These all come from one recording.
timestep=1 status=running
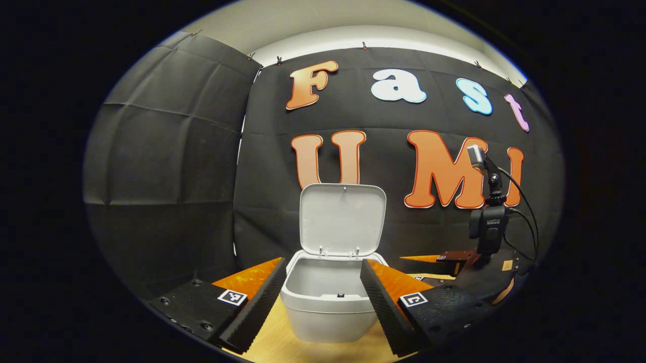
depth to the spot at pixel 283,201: 78.9 cm
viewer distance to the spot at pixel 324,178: 70.5 cm
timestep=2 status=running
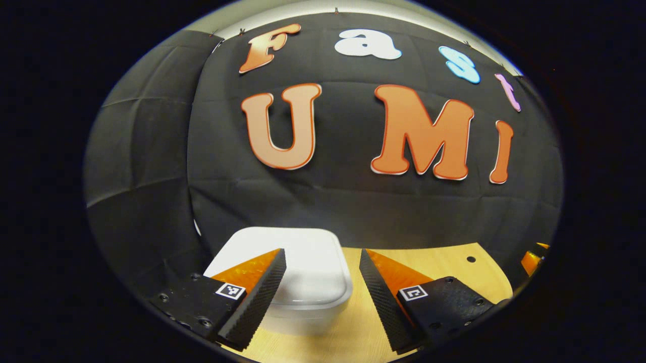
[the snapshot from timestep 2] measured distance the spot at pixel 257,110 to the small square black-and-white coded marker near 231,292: 64.0 cm
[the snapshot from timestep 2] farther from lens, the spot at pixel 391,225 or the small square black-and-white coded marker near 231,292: The spot at pixel 391,225
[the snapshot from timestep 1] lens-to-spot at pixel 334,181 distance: 68.7 cm
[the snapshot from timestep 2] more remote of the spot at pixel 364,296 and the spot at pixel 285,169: The spot at pixel 285,169
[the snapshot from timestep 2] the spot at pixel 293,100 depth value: 46.6 cm
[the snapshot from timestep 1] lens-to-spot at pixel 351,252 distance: 40.8 cm
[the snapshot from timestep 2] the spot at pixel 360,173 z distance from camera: 53.8 cm
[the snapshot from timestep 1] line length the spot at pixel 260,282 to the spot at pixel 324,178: 62.6 cm
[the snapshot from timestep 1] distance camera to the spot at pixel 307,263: 39.3 cm
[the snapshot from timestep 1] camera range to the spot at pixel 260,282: 9.1 cm
